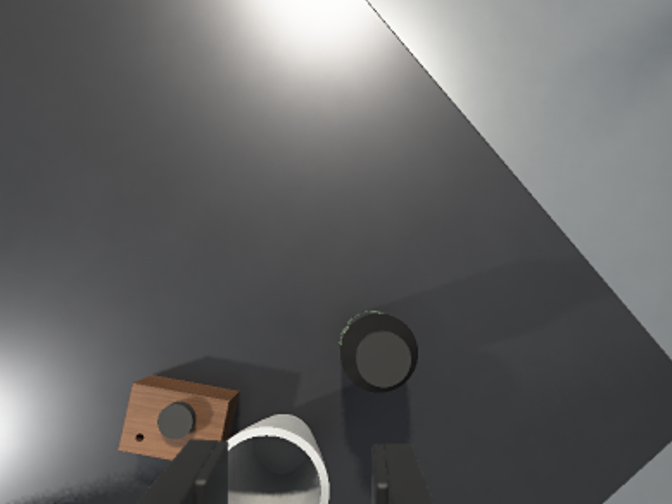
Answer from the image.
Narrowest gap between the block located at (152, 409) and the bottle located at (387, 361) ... 8.0 centimetres
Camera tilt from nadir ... 4 degrees
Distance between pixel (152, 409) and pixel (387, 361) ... 17.3 centimetres
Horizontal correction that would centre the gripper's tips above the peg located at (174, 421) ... 10.6 centimetres
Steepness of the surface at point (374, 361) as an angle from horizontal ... 0 degrees
